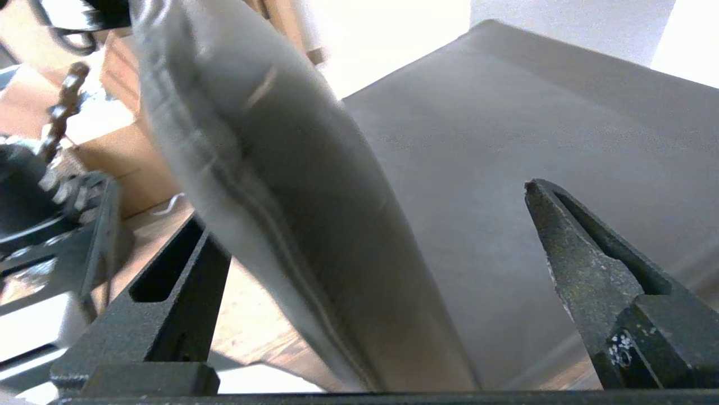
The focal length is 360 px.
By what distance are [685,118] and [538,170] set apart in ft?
0.46

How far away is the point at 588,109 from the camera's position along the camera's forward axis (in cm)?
36.3

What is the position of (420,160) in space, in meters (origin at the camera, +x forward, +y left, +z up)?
(0.367, -0.059, 0.043)

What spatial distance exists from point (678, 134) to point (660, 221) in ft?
0.40

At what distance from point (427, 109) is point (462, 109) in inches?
1.51

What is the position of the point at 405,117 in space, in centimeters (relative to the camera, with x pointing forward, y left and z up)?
(42.0, -5.1, 9.9)

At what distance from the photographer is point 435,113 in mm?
412

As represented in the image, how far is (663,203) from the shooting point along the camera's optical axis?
26.7cm

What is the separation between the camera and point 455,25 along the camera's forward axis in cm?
67.8

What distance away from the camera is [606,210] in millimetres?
264

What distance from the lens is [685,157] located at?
30.0 centimetres

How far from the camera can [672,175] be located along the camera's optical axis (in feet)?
0.95

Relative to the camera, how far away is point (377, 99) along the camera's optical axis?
45.8cm

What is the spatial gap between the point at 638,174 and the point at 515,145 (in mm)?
101

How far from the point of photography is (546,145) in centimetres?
34.2

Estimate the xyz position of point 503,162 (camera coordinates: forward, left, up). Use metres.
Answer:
(0.341, -0.134, 0.038)
